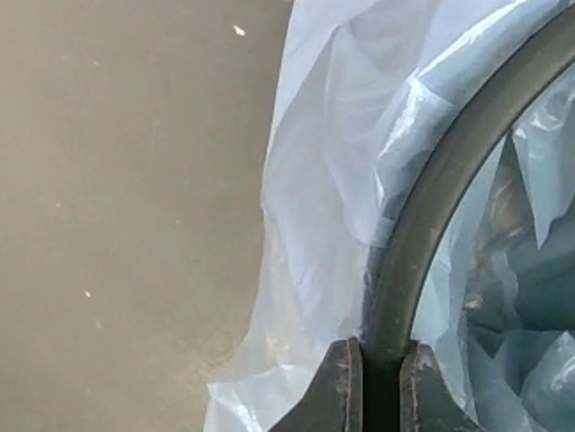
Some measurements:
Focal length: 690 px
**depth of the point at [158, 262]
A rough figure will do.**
0.40 m

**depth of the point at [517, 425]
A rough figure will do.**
0.24 m

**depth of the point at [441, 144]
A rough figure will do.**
0.13 m

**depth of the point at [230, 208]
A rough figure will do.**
0.39 m

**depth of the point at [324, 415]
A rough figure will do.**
0.10 m

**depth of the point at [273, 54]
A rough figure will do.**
0.38 m

